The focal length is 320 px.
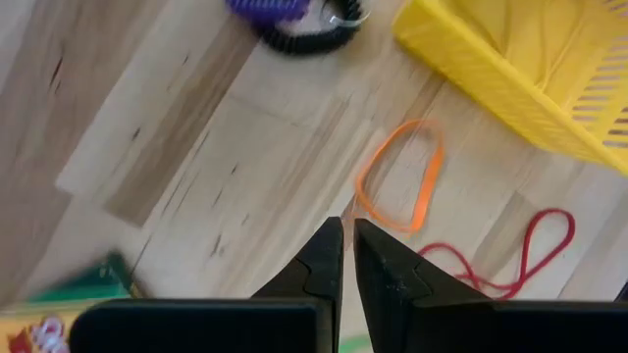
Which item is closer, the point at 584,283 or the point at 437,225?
the point at 437,225

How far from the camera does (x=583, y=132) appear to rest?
0.139 meters

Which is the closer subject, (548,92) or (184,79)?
(184,79)

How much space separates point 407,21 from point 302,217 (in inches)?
4.39

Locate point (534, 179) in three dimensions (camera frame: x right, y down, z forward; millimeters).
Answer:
(145, 0, 209)

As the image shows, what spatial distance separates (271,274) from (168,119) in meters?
0.098

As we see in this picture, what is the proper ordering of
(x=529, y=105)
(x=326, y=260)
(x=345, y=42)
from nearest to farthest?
(x=326, y=260)
(x=529, y=105)
(x=345, y=42)

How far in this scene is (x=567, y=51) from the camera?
0.195 meters

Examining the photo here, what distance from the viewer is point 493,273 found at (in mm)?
213

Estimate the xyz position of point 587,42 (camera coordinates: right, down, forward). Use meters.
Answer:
(0.170, -0.086, 0.197)

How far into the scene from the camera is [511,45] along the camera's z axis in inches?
7.35

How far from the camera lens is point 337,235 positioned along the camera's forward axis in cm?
8.7

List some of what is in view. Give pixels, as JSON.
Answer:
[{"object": "orange rubber band", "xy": [398, 176]}]

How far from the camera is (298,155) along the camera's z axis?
6.78 inches

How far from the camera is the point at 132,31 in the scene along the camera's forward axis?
14.6cm

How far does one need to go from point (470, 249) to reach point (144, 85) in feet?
0.692

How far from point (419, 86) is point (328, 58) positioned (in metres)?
0.055

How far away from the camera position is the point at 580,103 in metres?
0.195
